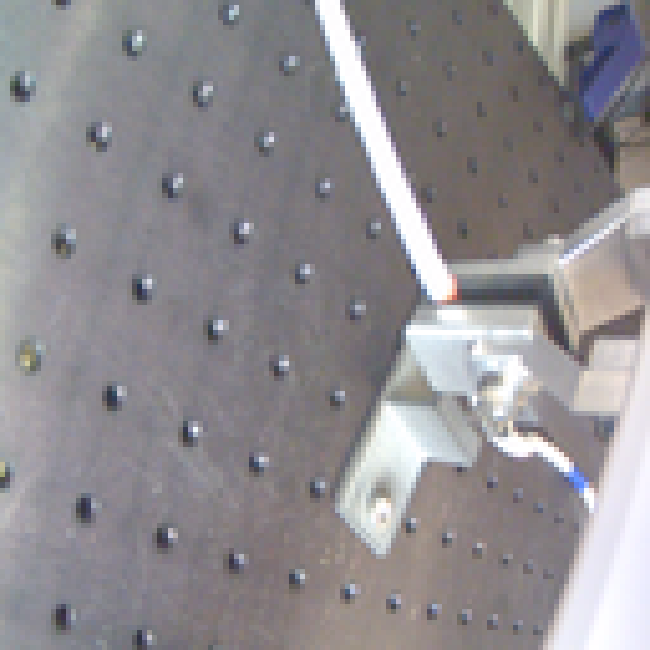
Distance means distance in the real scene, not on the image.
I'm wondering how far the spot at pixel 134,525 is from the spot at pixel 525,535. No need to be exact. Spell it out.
twenty-one centimetres

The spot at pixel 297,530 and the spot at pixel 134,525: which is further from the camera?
the spot at pixel 297,530

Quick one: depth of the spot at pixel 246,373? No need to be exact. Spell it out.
seventeen centimetres

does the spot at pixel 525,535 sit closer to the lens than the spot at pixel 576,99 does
yep

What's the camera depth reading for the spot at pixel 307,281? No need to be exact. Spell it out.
nineteen centimetres

